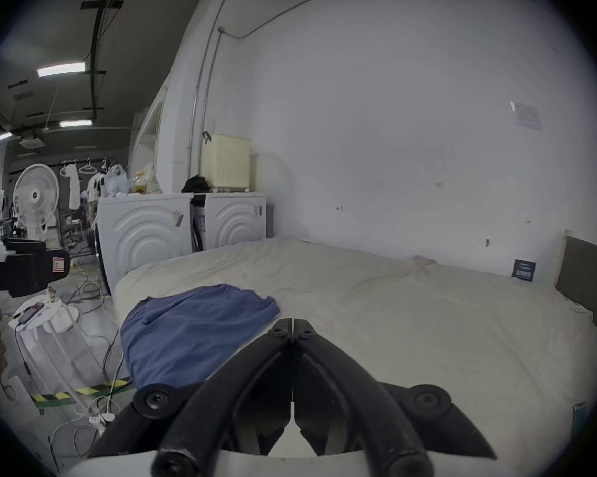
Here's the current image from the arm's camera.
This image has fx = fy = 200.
1. Nearer to camera: point 368,354, or point 424,202?
Should be point 368,354.
2. Is it point 304,79 or point 262,132 that's closer to the camera?
Looks like point 304,79.
3. Estimate the distance from the camera to point 426,168. Use cm.
Approximately 92.6 cm.
4. Tell me the distance between point 368,354 and point 426,168. Use cm.
Roughly 104.6 cm.
5. Has point 233,342 got more than 20 cm of space between it and the camera? Answer yes or no.
Yes.
